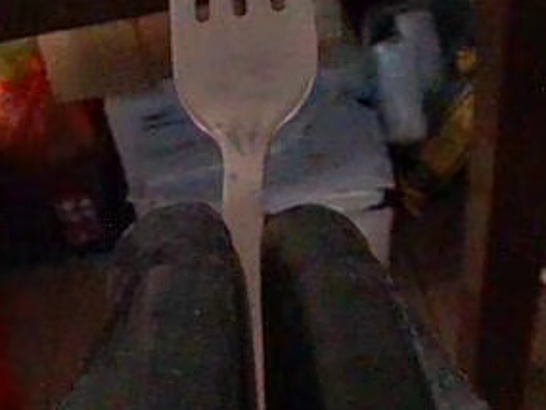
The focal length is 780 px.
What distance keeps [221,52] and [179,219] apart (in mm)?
40

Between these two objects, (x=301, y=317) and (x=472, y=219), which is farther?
(x=472, y=219)

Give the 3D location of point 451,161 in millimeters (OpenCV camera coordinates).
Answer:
(252, -63, 1167)

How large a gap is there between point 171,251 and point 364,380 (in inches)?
0.99

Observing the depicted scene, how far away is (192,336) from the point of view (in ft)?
0.224

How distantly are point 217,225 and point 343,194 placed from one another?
92.0cm

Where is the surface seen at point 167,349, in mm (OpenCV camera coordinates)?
(-9, 12, 67)

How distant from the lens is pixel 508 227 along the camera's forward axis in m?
0.778

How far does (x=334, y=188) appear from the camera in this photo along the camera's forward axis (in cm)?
100.8

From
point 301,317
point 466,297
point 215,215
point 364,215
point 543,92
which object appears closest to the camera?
point 301,317

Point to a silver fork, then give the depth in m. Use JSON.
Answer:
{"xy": [230, 27], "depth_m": 0.123}

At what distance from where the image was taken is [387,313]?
0.074 meters

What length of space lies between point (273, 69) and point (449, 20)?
109.9cm

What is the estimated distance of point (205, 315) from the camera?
72 millimetres

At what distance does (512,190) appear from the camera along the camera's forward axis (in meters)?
0.751

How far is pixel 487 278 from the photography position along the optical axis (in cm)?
82.2

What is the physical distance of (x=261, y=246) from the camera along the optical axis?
9.6 cm

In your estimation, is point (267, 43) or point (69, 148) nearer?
point (267, 43)
